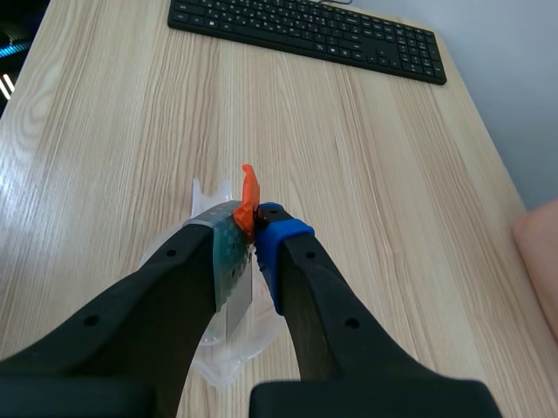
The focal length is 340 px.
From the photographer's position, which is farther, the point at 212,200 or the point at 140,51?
the point at 140,51

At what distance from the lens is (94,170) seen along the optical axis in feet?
1.031

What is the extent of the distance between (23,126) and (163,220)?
0.534ft

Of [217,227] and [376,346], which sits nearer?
[376,346]

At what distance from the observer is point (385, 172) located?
0.407 meters

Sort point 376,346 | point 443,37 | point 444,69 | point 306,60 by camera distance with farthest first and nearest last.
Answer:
1. point 443,37
2. point 444,69
3. point 306,60
4. point 376,346

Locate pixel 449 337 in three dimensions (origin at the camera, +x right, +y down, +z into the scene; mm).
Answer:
(156, 124, 321)

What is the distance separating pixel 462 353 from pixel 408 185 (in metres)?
0.188

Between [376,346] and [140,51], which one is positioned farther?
[140,51]

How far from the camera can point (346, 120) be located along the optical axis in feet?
1.426

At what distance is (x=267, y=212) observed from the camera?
12.0 cm

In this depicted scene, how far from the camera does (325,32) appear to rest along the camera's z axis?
0.494 meters

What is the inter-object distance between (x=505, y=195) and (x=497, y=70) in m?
0.278

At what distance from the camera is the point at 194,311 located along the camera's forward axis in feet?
0.314

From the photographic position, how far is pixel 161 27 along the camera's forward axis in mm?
433

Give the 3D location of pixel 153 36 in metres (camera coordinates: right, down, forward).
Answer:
(-0.164, -0.213, 0.421)

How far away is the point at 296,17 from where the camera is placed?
492mm

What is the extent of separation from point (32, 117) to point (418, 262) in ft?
1.342

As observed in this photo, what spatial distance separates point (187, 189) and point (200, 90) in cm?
13.7

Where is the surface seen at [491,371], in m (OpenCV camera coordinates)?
(0.193, 0.154, 0.314)

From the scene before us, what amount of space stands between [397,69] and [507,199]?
9.46 inches

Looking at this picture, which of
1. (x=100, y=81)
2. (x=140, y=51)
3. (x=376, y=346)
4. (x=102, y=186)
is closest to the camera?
(x=376, y=346)

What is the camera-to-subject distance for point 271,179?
360 mm
